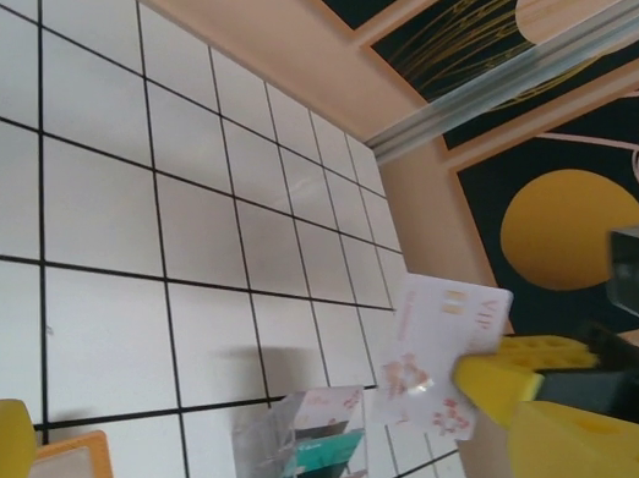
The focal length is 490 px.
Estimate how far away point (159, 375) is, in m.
0.346
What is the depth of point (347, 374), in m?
0.532
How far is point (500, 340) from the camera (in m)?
0.243
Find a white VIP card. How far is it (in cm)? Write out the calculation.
Position in the image: (449, 320)
Edge pixels: (420, 426), (459, 283)
Size in the image = √((459 − 420)² + (426 − 283)²) = 148 px
Actual size ≈ 8.0 cm
Distance from the camera = focal length × actual size ÷ size in the image = 490 × 8.0 ÷ 148 = 26.5 cm
